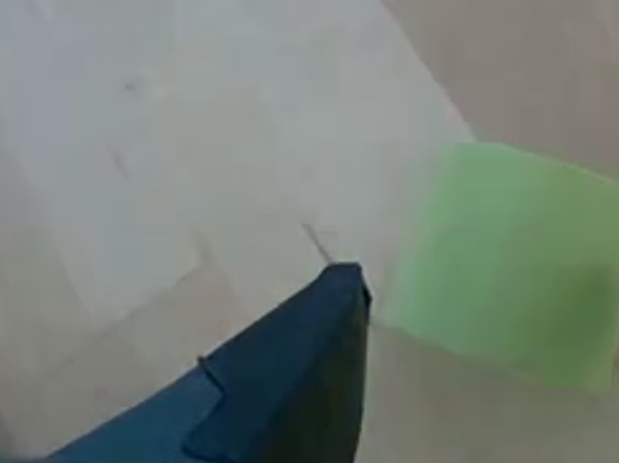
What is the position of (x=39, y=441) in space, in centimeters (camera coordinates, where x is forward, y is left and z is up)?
(15.7, 4.7, -3.7)

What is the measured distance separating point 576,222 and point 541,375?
24 mm

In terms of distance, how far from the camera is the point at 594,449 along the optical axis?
0.124m

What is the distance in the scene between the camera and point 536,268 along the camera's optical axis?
0.401 feet

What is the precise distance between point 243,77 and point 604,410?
0.082m

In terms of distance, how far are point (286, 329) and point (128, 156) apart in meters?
0.079

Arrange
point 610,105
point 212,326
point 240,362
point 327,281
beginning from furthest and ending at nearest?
point 212,326 → point 610,105 → point 327,281 → point 240,362

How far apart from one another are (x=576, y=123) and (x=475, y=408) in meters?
0.048

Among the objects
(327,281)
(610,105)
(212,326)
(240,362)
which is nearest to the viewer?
(240,362)

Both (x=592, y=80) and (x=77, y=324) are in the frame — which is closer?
(x=592, y=80)

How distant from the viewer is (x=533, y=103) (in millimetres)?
129

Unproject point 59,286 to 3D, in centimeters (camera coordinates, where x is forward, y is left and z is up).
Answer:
(15.8, 4.4, -0.9)

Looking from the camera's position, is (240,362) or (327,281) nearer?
(240,362)

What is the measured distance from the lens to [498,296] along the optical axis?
124 millimetres

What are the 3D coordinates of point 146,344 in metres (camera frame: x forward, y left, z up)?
(0.151, 0.028, -0.019)

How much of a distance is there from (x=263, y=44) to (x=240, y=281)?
0.042 m

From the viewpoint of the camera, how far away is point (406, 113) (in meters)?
0.137

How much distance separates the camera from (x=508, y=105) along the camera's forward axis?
131 millimetres

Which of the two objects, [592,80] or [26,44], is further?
[26,44]

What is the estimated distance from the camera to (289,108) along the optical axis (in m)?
0.144

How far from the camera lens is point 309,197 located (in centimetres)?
14.2

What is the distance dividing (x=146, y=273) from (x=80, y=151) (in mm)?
26

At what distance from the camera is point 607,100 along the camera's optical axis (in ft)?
0.411
